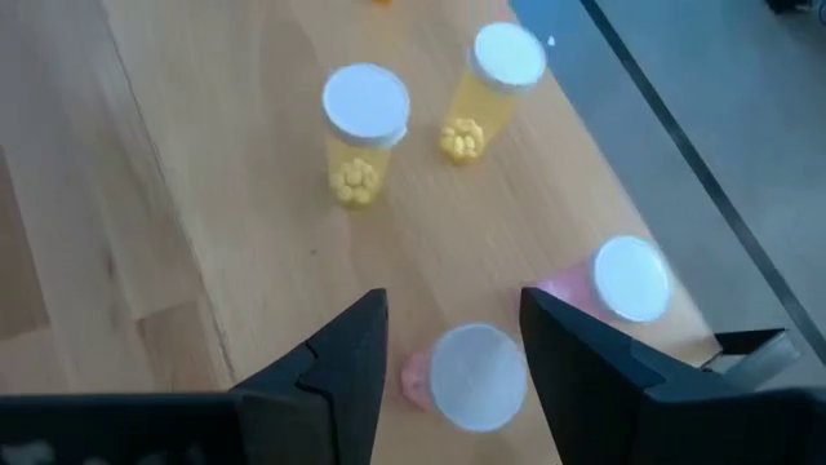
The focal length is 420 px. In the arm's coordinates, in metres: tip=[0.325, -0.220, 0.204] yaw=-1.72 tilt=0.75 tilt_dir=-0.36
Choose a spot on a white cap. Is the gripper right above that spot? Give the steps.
White cap: at (365, 98)
Spot straight below the gripper: (415, 337)
Offset right in the picture ≈ -0.028 m
Offset up in the picture ≈ 0.061 m
Picture right, in the arm's axes = (cos(yaw), sin(yaw)) = (cos(-1.72), sin(-1.72)) = (-0.149, -0.989)
Picture up, in the arm's axes = (-sin(yaw), cos(yaw)) = (0.989, -0.149)
Move = offset right * picture right + offset up * picture up = -0.028 * (-0.149, -0.989) + 0.061 * (0.989, -0.149) = (0.065, 0.019) m
New position = tip + move = (0.325, -0.220) + (0.065, 0.019) = (0.390, -0.201) m
Length of the move = sqrt(0.065^2 + 0.019^2) = 0.068 m
Lined up (within 0.02 m)? 0.068 >= 0.02, so no
